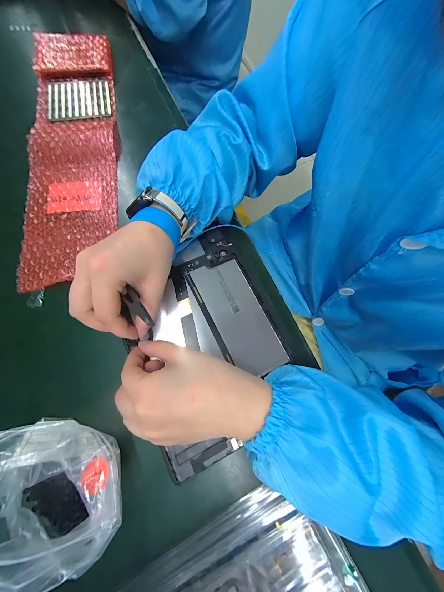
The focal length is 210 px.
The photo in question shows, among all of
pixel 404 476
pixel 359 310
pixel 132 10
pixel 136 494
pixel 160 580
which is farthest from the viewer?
pixel 132 10

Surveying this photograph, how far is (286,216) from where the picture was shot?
0.431 m

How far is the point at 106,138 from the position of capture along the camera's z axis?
1.015ft

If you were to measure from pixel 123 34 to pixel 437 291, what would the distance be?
0.694 m

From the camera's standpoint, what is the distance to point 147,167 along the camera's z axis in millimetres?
215

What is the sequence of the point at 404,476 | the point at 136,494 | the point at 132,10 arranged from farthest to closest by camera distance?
the point at 132,10 > the point at 136,494 > the point at 404,476

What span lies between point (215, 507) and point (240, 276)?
236 millimetres

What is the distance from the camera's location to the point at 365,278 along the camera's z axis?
0.251 meters

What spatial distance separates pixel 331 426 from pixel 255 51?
1.038 meters

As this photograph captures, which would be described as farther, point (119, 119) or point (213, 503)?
point (119, 119)

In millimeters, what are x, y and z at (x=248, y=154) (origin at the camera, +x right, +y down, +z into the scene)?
(32, -171, 249)

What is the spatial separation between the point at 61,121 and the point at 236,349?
1.434 feet

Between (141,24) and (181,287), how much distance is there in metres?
0.560

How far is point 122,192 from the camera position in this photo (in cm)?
30.0

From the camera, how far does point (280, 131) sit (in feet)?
0.731

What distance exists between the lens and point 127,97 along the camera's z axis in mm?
351

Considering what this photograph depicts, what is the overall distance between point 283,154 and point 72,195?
286mm

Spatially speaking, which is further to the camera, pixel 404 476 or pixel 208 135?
pixel 208 135

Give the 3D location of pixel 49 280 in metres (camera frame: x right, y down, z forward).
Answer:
(-0.206, -0.018, 0.248)

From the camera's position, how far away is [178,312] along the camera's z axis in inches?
8.97

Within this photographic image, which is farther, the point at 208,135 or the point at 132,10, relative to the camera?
the point at 132,10

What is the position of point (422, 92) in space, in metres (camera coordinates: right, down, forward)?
(0.145, -0.147, 0.150)

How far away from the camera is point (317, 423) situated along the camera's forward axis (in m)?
0.140
